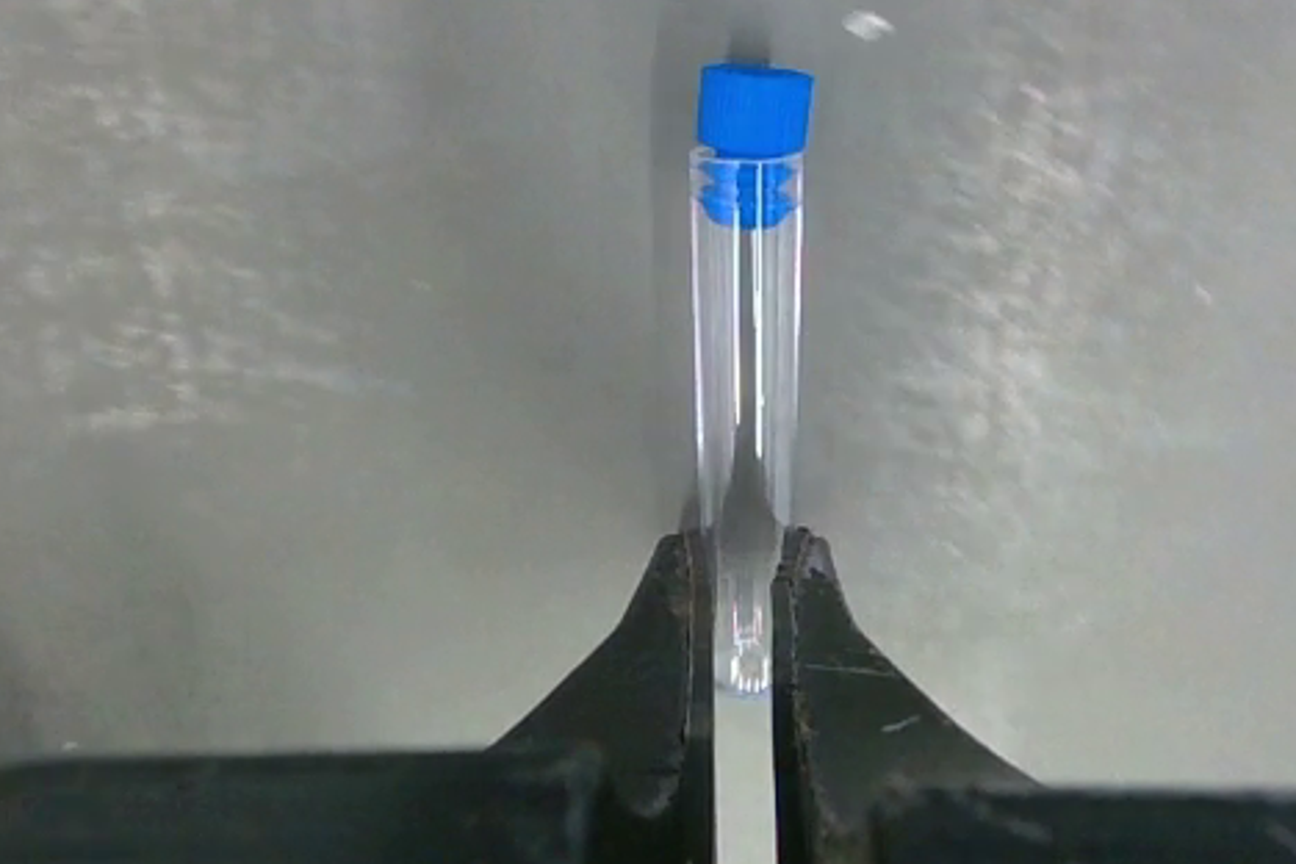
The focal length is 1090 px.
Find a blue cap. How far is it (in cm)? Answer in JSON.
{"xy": [751, 103], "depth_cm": 12.1}
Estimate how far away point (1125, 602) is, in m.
0.168
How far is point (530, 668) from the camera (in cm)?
16.1
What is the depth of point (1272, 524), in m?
0.165
